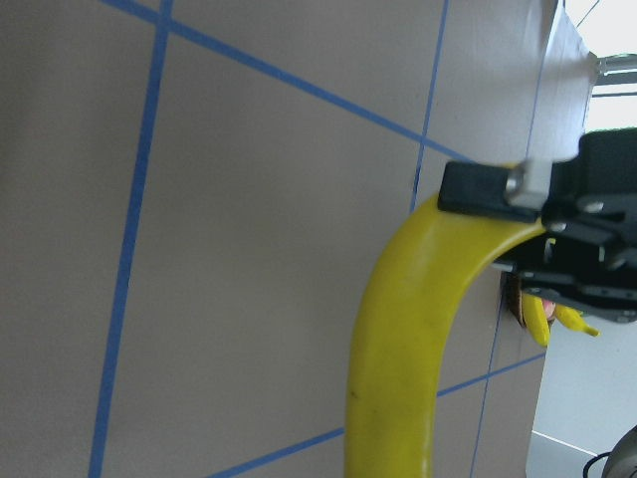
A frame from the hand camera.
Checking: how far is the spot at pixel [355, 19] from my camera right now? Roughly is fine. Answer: 50 cm
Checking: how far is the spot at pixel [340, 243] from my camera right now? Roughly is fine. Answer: 53 cm
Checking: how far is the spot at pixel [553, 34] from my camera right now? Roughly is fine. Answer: 94 cm
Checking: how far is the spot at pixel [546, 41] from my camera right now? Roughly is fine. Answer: 92 cm
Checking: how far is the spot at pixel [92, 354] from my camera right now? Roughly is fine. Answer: 34 cm
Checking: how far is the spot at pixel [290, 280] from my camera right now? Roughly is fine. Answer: 48 cm
